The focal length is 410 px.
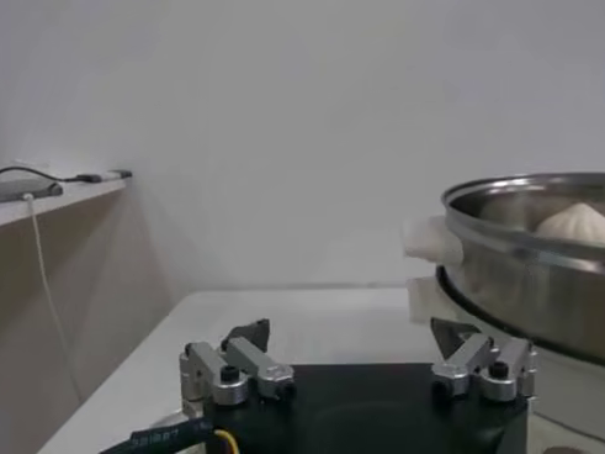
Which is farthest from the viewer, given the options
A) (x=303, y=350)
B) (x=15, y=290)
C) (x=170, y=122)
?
(x=15, y=290)

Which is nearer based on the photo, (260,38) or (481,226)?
(481,226)

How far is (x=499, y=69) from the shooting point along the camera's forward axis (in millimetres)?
594

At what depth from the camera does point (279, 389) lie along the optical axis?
6.08 inches

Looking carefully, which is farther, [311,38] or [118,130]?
[118,130]

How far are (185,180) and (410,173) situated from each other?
1.259ft

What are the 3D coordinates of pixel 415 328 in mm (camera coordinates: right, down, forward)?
(161, 143, 560)

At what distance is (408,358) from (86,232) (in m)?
0.611

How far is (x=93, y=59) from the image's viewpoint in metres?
0.686

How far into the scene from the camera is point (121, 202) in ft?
2.433

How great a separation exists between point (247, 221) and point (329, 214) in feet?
0.477

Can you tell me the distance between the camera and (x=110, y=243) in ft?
2.508

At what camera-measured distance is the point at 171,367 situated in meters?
0.523

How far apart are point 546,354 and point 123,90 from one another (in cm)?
70.4

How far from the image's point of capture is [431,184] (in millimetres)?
654

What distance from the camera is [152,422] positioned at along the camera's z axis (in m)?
0.430

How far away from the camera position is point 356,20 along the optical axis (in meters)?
0.609

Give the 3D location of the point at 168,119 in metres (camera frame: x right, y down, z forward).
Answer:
(-0.222, -0.179, 0.691)

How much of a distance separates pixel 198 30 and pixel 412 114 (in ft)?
1.183

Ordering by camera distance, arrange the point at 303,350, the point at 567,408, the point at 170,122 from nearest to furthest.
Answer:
the point at 567,408 → the point at 303,350 → the point at 170,122

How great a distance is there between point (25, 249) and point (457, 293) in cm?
80.3

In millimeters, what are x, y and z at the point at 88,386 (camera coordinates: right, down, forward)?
(-440, 328, 856)
